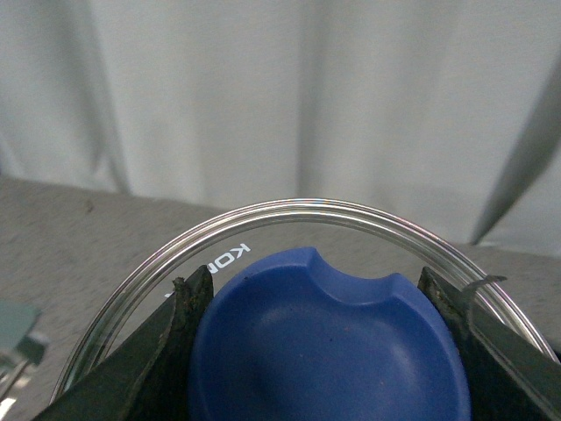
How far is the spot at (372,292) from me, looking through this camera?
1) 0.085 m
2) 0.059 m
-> 1
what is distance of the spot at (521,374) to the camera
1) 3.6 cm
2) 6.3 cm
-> 2
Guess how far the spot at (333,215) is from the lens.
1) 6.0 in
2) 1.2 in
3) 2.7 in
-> 1
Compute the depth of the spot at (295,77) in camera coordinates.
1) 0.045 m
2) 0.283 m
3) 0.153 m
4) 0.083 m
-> 2
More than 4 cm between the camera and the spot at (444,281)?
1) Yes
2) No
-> 1
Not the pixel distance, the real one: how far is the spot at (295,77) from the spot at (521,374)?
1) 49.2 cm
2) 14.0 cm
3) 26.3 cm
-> 3
